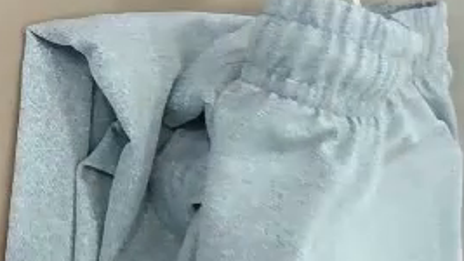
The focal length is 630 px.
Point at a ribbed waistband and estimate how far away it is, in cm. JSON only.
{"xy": [329, 53], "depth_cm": 21.5}
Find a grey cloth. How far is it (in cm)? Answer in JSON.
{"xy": [233, 227], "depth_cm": 22.1}
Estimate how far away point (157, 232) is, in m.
0.254
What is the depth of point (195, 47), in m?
0.264
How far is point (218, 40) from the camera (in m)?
0.260
